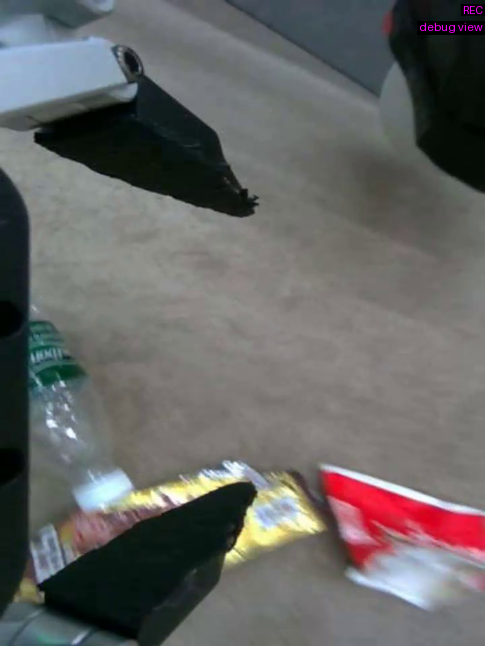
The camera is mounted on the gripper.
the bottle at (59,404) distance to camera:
24cm
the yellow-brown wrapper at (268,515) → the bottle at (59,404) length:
17cm
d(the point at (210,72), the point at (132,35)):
11cm
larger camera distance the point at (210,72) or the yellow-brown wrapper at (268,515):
the point at (210,72)
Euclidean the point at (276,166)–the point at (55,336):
39cm
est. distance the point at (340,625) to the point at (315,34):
93cm
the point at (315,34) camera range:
66cm
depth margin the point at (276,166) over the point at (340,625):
22cm
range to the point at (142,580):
8cm
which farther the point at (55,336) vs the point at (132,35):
the point at (132,35)
